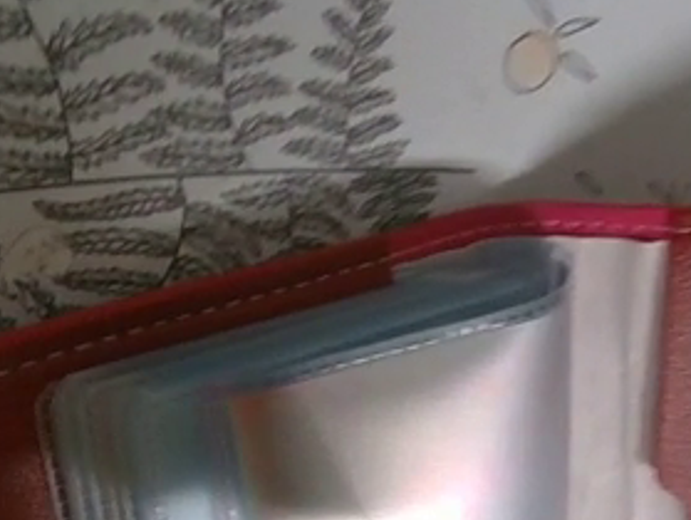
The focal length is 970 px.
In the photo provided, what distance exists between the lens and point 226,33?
0.108 metres

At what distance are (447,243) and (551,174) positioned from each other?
21 millimetres

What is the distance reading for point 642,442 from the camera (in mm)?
138

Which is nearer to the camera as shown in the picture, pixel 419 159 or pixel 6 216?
pixel 6 216

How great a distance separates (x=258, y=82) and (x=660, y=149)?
0.219 ft

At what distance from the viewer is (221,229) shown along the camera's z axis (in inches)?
4.49

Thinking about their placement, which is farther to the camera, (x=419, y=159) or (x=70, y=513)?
(x=419, y=159)

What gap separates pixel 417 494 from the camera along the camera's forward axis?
11.5 cm

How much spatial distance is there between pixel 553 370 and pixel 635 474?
0.027m

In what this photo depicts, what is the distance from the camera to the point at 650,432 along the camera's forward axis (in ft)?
0.452

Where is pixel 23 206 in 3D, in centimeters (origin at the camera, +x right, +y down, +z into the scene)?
(-3.4, -0.5, 10.2)

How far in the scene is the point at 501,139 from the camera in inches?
5.15

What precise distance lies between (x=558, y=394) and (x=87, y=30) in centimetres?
7.3

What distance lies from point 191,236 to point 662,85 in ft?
0.245

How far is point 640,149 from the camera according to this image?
5.66 inches

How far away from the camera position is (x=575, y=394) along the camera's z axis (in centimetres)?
13.1

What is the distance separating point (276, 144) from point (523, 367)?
41mm

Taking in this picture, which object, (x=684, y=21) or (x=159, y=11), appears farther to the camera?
(x=684, y=21)

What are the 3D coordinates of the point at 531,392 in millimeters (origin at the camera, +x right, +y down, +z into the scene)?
(24, 17, 122)

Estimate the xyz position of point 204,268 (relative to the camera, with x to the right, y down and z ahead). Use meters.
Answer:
(-0.016, 0.001, 0.114)

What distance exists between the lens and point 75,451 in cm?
10.3
